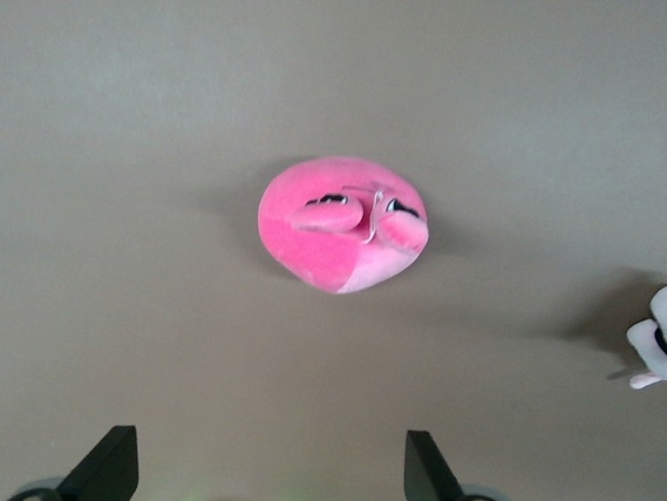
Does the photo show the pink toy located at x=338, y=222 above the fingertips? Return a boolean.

True.

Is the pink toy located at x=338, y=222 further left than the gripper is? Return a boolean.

false

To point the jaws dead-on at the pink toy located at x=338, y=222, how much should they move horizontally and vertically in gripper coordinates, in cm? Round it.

It's 4 cm right and 10 cm up in the gripper's frame.

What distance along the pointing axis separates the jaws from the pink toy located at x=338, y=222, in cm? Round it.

Around 23 cm to go.

